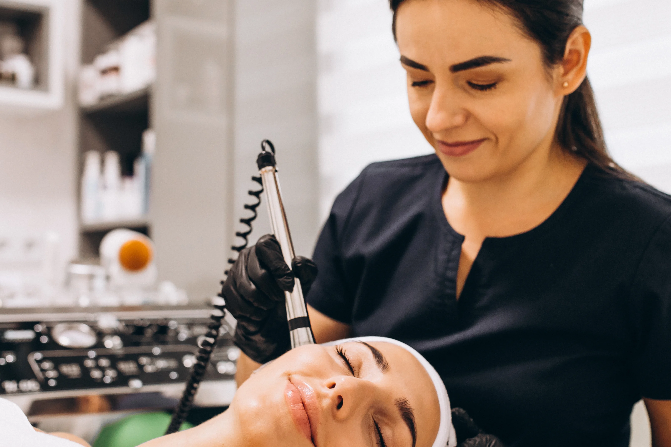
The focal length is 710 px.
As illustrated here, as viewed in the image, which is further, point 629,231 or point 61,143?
point 61,143

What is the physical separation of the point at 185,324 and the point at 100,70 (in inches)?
57.3

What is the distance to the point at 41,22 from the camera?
2.56m

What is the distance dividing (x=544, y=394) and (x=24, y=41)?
2360 millimetres

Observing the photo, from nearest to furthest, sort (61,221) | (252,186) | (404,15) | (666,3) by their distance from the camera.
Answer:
(404,15) → (666,3) → (252,186) → (61,221)

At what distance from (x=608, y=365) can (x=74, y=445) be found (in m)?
0.76

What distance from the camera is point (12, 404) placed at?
85cm

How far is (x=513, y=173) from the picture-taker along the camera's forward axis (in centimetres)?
117

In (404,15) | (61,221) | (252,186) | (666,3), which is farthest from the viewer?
(61,221)

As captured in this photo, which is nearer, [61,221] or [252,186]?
[252,186]

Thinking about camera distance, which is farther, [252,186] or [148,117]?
[148,117]

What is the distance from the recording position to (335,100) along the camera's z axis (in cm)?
231

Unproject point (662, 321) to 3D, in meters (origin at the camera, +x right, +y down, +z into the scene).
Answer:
(0.46, 0.14, 1.01)

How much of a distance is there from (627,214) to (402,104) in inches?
42.8

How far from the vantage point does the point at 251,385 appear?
0.98 metres

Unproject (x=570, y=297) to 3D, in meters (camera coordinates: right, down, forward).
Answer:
(0.35, 0.11, 1.06)

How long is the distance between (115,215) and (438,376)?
73.1 inches

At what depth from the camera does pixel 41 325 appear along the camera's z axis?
4.84ft

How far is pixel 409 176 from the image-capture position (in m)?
1.33

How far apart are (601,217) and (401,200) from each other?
0.35 metres

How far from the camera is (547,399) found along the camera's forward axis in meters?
1.05

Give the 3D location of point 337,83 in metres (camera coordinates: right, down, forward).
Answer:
(0.01, -0.45, 2.30)

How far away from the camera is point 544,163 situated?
1180 millimetres
